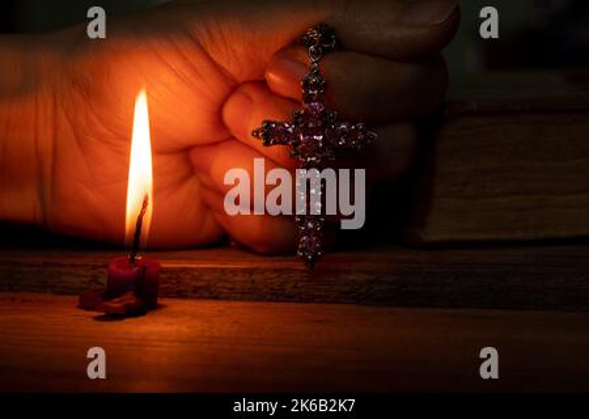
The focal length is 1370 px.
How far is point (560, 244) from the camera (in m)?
0.434
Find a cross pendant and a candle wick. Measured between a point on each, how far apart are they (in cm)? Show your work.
Cross pendant: pixel (314, 142), depth ≈ 40.8 cm
Candle wick: pixel (138, 232), depth ≈ 38.7 cm
Offset across the image ≈ 5.7 cm
Depth offset = 40.8 - 38.7 = 2.1 cm
Distance = √(offset across the image² + depth offset²) = √(5.7² + 2.1²) = 6.1 cm
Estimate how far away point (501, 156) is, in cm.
42.9
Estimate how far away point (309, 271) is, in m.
0.408
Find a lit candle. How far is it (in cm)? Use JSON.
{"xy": [138, 221], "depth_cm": 38.8}
